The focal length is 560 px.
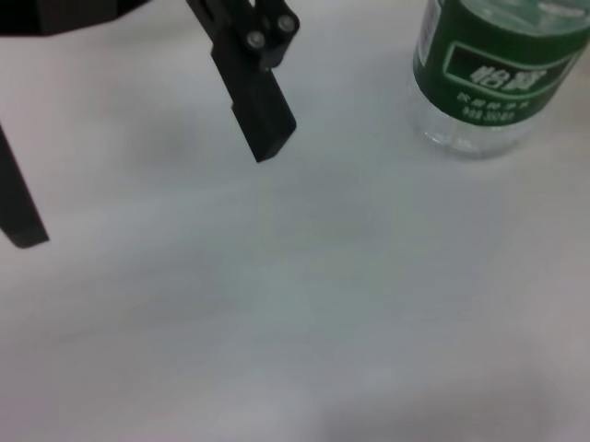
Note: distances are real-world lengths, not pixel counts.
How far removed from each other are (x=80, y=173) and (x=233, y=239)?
0.251ft

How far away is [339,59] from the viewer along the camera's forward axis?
27.0 centimetres

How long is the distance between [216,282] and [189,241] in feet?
0.071

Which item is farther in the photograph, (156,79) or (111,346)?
(156,79)

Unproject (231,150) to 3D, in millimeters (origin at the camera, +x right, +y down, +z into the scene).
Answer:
(-31, -33, 252)

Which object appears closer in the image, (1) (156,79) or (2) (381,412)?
(2) (381,412)

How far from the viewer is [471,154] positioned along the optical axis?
0.806 feet

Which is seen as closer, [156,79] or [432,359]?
[432,359]

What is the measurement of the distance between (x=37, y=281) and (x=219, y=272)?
7.5 centimetres

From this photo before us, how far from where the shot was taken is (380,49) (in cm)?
27.2

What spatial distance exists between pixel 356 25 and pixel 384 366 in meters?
0.166

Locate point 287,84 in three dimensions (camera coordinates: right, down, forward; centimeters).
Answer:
(-0.7, -6.6, 26.5)

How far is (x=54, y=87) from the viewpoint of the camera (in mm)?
267

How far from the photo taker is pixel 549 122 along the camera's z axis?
0.833 feet

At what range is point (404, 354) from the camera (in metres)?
0.216

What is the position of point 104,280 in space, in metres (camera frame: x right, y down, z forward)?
(-0.081, 0.024, 0.231)

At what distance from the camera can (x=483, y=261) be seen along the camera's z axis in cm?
23.0

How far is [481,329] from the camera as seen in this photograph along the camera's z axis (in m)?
0.219

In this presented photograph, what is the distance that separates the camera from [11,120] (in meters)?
0.261

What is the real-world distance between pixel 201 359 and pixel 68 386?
51 mm

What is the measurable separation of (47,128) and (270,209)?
111 millimetres
